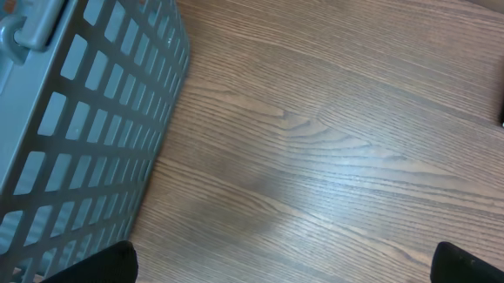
Operator: How far must the jaws travel forward to reach the level of the grey slatted basket @ (90, 92) (centimeters)?
Robot: 12.0 cm
Operator: Please give the horizontal and the vertical move that line up the jaws with the grey slatted basket @ (90, 92). [centimeters]
Robot: Left 12.9 cm and up 2.8 cm
